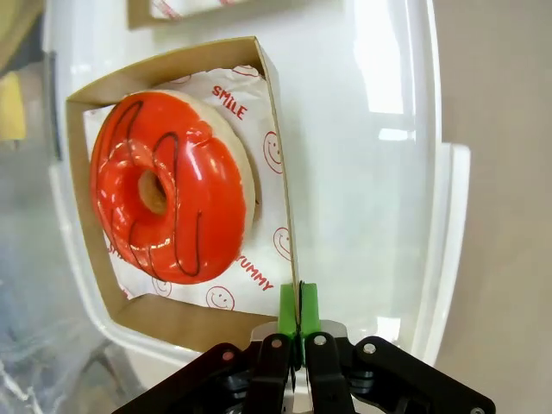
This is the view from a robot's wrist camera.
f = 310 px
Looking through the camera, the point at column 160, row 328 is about 6 inches away.
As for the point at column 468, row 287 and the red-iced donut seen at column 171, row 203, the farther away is the point at column 468, row 287.
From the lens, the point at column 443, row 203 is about 6 inches away.
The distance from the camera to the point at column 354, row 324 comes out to 8 inches.
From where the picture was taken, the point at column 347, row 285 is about 8 inches away.
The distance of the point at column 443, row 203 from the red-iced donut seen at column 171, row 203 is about 5 inches.
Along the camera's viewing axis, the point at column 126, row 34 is 7 inches out.
